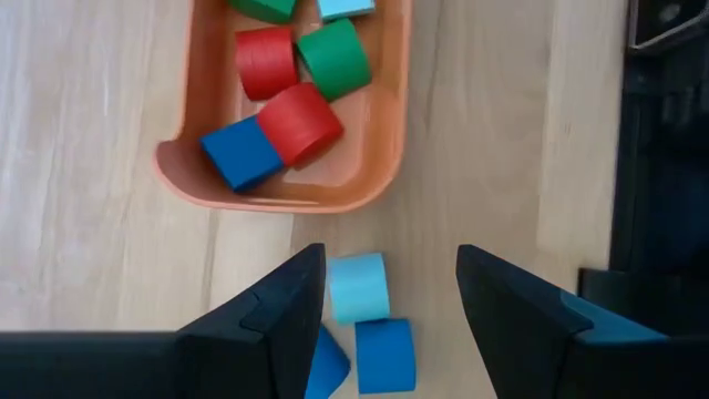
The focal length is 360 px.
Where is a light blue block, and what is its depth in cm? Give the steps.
Location: (356, 272)
Edge pixels: (354, 257), (362, 320)
Apparent span = √((362 - 354)² + (320 - 257)²) = 64 px
True span ≈ 3.3 cm
Depth = focal length · true span / apparent span = 360 · 3.3 / 64 = 18.6 cm
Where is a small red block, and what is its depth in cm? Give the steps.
Location: (299, 122)
Edge pixels: (272, 141), (327, 104)
Apparent span = √((327 - 272)² + (141 - 104)²) = 66 px
True span ≈ 3.4 cm
Depth = focal length · true span / apparent span = 360 · 3.4 / 66 = 18.5 cm
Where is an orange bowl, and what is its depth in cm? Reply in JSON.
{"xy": [334, 184], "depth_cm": 20.2}
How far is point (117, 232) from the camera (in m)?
0.200
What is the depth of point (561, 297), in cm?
7.1
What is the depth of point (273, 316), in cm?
6.4
